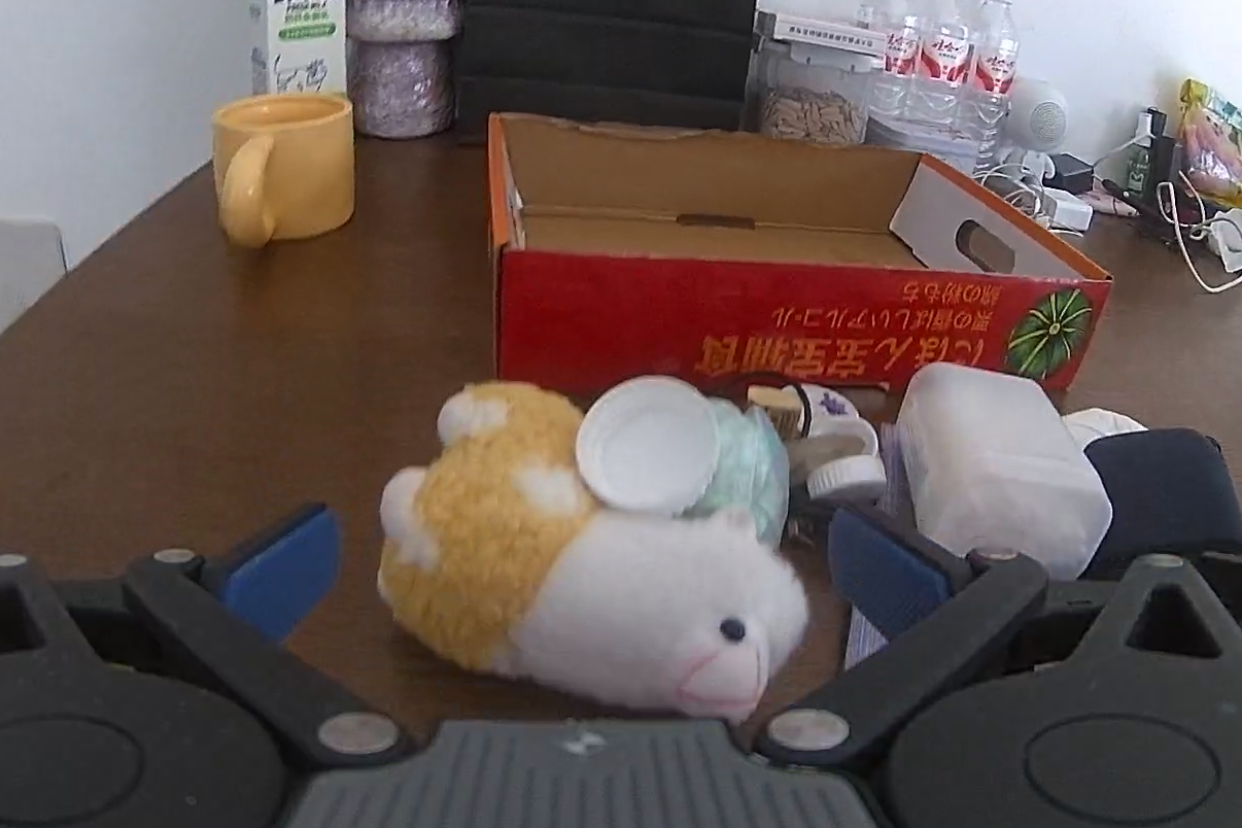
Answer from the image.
Input: Suppose a leash fixed at the camera lets a toy go as far as the yellow mug at most. Could the toy get to the white bottle cap at pixel (x=644, y=447)?
Output: yes
Input: If we cropped this photo down to only its right half, would the yellow mug still be in it?
Output: no
Input: Treating the picture as a map oriented with south at the top, which is further south: the yellow mug or the white bottle cap at pixel (x=644, y=447)?
Output: the yellow mug
Input: Starting above the yellow mug, does the gripper need to move right in the image to reach the white bottle cap at pixel (x=644, y=447)?
Output: yes
